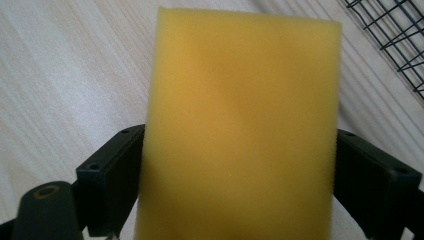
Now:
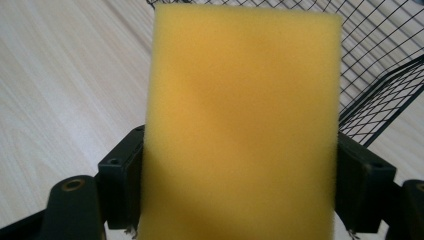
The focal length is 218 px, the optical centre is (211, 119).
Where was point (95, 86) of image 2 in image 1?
[120, 23]
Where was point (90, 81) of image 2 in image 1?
[110, 13]
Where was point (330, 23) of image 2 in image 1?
moved
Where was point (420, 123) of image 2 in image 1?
out of view
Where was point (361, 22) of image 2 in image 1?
out of view
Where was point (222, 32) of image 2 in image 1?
moved
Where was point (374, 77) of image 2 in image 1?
out of view
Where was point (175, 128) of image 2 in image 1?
moved
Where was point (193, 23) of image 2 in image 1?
moved
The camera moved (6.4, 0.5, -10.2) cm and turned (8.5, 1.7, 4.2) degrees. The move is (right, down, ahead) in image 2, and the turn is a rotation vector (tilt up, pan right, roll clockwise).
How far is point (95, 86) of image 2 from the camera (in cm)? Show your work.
In image 1: (120, 23)
Lens distortion: small
With the camera's turn undone = (120, 23) rotated by (-8.5, -1.7, -4.2) degrees = (112, 65)
Disparity in y = 65 - 86 = -21 px
Pixels from centre = 65 - 119 = -54 px
Depth = (focal length * move down - pixels from centre * move ahead) / disparity = (218 * 0.5 - (-54) * (-10.2)) / (-21) = (109 - 550.8) / (-21) = -441.8 / (-21) = 21.0 cm
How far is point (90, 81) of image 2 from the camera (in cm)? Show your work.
In image 1: (110, 13)
Lens distortion: small
With the camera's turn undone = (110, 13) rotated by (-8.5, -1.7, -4.2) degrees = (102, 57)
Disparity in y = 57 - 81 = -24 px
Pixels from centre = 57 - 119 = -62 px
Depth = (focal length * move down - pixels from centre * move ahead) / disparity = (218 * 0.5 - (-62) * (-10.2)) / (-24) = (109 - 632.4) / (-24) = -523.4 / (-24) = 21.8 cm
